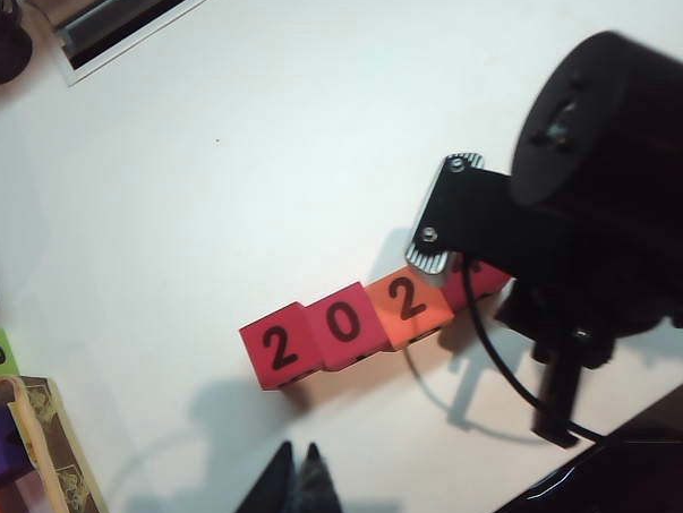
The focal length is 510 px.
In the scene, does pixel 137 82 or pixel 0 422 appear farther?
pixel 137 82

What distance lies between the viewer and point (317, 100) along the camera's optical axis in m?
0.500

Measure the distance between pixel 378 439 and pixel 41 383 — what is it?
11.72 inches

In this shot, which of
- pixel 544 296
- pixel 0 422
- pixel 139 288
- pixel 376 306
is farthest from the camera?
pixel 139 288

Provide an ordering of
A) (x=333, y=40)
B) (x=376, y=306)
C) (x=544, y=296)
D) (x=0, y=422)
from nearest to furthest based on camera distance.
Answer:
(x=544, y=296)
(x=376, y=306)
(x=0, y=422)
(x=333, y=40)

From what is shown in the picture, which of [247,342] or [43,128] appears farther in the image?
[43,128]

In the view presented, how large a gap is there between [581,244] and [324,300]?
204mm

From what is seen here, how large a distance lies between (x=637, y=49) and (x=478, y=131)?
31.8 centimetres

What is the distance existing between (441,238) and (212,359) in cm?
26.7

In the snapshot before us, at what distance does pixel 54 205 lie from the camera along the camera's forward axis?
515mm

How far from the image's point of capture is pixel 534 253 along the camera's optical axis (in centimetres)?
25.3

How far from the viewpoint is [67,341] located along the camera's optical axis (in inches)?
18.72

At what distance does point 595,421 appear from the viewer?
39.1 cm

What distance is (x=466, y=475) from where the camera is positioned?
0.395 meters

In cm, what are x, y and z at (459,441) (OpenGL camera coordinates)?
(9.2, -14.5, -40.2)

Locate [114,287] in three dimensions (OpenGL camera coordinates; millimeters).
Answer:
(-210, -28, -482)

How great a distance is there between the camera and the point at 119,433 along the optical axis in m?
0.446

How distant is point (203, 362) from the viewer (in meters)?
0.451

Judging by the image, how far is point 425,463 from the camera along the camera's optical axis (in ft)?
1.319

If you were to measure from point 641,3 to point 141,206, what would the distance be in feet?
1.664

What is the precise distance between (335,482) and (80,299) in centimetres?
28.6

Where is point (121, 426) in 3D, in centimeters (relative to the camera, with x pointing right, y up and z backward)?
(-18.9, -14.6, -44.7)

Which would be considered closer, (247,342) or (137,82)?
(247,342)
